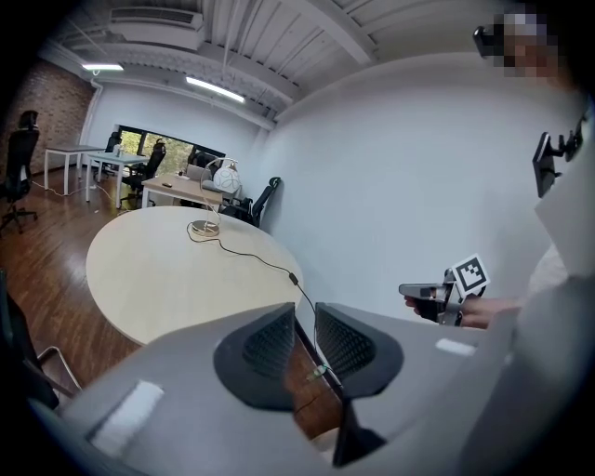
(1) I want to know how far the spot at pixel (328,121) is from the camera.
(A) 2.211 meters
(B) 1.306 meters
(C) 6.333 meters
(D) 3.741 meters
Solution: B
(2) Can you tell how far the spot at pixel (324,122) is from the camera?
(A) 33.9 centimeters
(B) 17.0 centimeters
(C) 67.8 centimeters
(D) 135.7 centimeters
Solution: D
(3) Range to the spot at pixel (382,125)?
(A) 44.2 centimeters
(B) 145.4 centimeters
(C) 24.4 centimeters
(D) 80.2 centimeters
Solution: D
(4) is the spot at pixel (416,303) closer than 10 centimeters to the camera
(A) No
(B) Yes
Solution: A
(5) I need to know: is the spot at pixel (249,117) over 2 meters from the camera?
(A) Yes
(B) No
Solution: A
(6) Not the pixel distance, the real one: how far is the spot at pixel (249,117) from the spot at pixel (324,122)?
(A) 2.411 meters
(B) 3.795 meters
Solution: A
